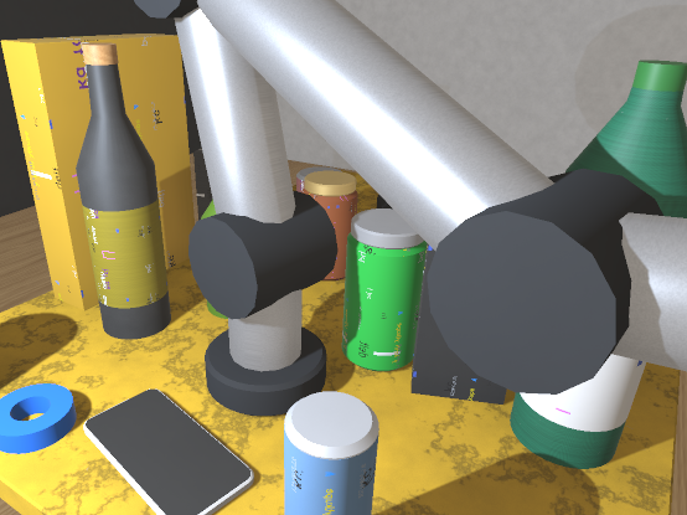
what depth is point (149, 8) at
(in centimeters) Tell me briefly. Somewhere near 41.0 cm.
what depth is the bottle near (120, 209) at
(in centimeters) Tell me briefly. Somewhere near 53.5 cm.
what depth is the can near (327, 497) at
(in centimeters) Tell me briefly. Somewhere near 29.5 cm.
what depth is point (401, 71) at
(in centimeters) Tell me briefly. Somewhere near 31.6 cm.
